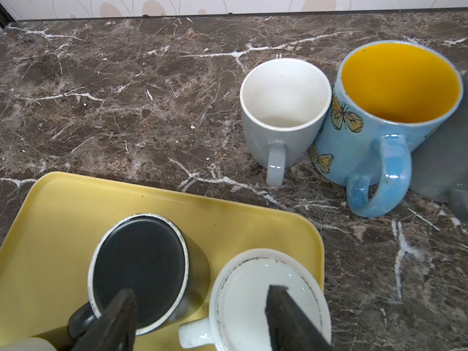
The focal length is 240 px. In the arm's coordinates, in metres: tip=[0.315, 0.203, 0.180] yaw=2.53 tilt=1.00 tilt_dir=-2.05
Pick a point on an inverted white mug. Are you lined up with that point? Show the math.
Inverted white mug: pixel (241, 303)
Spot straight below the gripper: (223, 302)
Gap right in the picture ≈ 0.012 m
Gap up in the picture ≈ 0.000 m
Picture right, in the arm's axes = (cos(yaw), sin(yaw)) = (cos(2.53), sin(2.53)) = (-0.819, 0.574)
Picture up, in the arm's axes = (-sin(yaw), cos(yaw)) = (-0.574, -0.819)
Move = gap right * picture right + gap up * picture up = 0.012 * (-0.819, 0.574) + 0.000 * (-0.574, -0.819) = (-0.010, 0.007) m
Target = tip + move = (0.315, 0.203) + (-0.010, 0.007) = (0.305, 0.210) m
Length of the move = sqrt((-0.010)^2 + 0.007^2) = 0.012 m
Lined up (within 0.02 m)? 0.012 < 0.02, so yes
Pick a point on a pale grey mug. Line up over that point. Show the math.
Pale grey mug: pixel (280, 131)
Spot straight below the gripper: (223, 302)
Gap right in the picture ≈ 0.058 m
Gap up in the picture ≈ 0.120 m
Picture right, in the arm's axes = (cos(yaw), sin(yaw)) = (cos(2.53), sin(2.53)) = (-0.819, 0.574)
Picture up, in the arm's axes = (-sin(yaw), cos(yaw)) = (-0.574, -0.819)
Move = gap right * picture right + gap up * picture up = 0.058 * (-0.819, 0.574) + 0.120 * (-0.574, -0.819) = (-0.116, -0.065) m
Target = tip + move = (0.315, 0.203) + (-0.116, -0.065) = (0.199, 0.138) m
Length of the move = sqrt((-0.116)^2 + (-0.065)^2) = 0.133 m
Lined up before moving (within 0.02 m)? 0.133 >= 0.02, so no
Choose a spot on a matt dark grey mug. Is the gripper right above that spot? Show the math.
Matt dark grey mug: pixel (455, 146)
Spot straight below the gripper: (223, 302)
Gap right in the picture ≈ 0.195 m
Gap up in the picture ≈ 0.102 m
Picture right, in the arm's axes = (cos(yaw), sin(yaw)) = (cos(2.53), sin(2.53)) = (-0.819, 0.574)
Picture up, in the arm's axes = (-sin(yaw), cos(yaw)) = (-0.574, -0.819)
Move = gap right * picture right + gap up * picture up = 0.195 * (-0.819, 0.574) + 0.102 * (-0.574, -0.819) = (-0.218, 0.028) m
Target = tip + move = (0.315, 0.203) + (-0.218, 0.028) = (0.097, 0.231) m
Length of the move = sqrt((-0.218)^2 + 0.028^2) = 0.220 m
Lined up (within 0.02 m)? 0.220 >= 0.02, so no
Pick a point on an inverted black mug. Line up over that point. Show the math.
Inverted black mug: pixel (138, 266)
Spot straight below the gripper: (223, 302)
Gap right in the picture ≈ -0.061 m
Gap up in the picture ≈ 0.023 m
Picture right, in the arm's axes = (cos(yaw), sin(yaw)) = (cos(2.53), sin(2.53)) = (-0.819, 0.574)
Picture up, in the arm's axes = (-sin(yaw), cos(yaw)) = (-0.574, -0.819)
Move = gap right * picture right + gap up * picture up = -0.061 * (-0.819, 0.574) + 0.023 * (-0.574, -0.819) = (0.037, -0.054) m
Target = tip + move = (0.315, 0.203) + (0.037, -0.054) = (0.352, 0.149) m
Length of the move = sqrt(0.037^2 + (-0.054)^2) = 0.065 m
Lined up before moving (within 0.02 m)? 0.065 >= 0.02, so no
